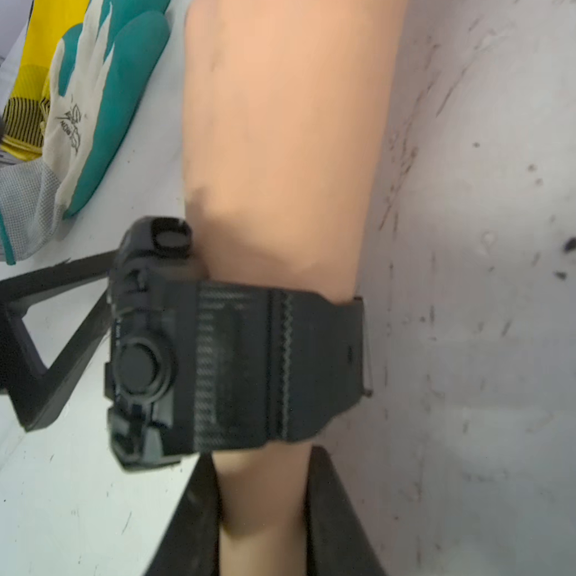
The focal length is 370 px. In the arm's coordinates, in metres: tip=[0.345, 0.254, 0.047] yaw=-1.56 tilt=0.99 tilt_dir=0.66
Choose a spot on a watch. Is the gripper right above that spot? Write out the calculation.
Watch: at (222, 356)
Where the gripper would land: (332, 449)
Offset right in the picture ~ 0.019 m, ignoring height (the point only appears left of the landing spot because of the viewpoint)
Offset up in the picture ~ 0.025 m
Picture right, in the arm's axes = (cos(yaw), sin(yaw)) = (cos(-1.56), sin(-1.56)) = (0.011, -1.000)
Picture up, in the arm's axes = (-sin(yaw), cos(yaw)) = (1.000, 0.011)
Move = offset right * picture right + offset up * picture up = 0.019 * (0.011, -1.000) + 0.025 * (1.000, 0.011) = (0.025, -0.019) m
Goal = tip + move = (0.345, 0.254) + (0.025, -0.019) = (0.370, 0.235) m
Length of the move = sqrt(0.025**2 + (-0.019)**2) = 0.031 m
Lined up (within 0.02 m)? 0.031 >= 0.02, so no
